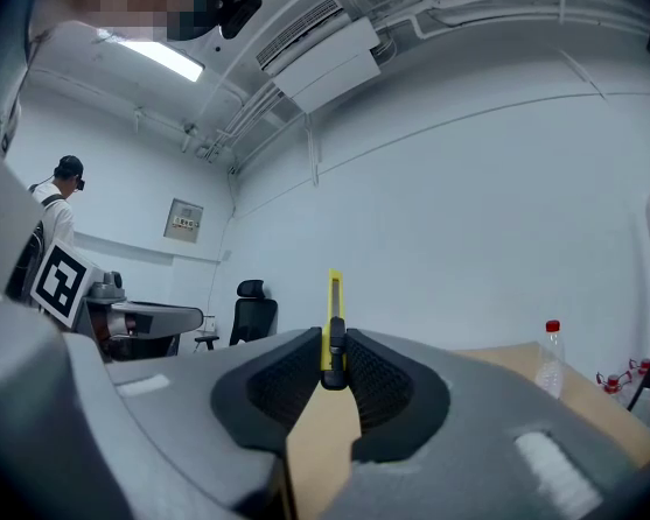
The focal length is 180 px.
### What's the distance from my viewpoint to pixel (346, 154)? Use centimeters. Format: JSON
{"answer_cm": 130}

### Of pixel (320, 300) and pixel (449, 187), which is a longer way from the camera? Format: JSON
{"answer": "pixel (320, 300)"}

### How much distance separates the camera from pixel (289, 314)? Use centimeters. Format: JSON
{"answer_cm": 145}

### What distance is pixel (465, 287) from the camera at? Use centimeters. Format: JSON
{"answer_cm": 73}

### Camera-wise, pixel (214, 295) or pixel (372, 262), which is closer? Format: JSON
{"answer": "pixel (372, 262)"}

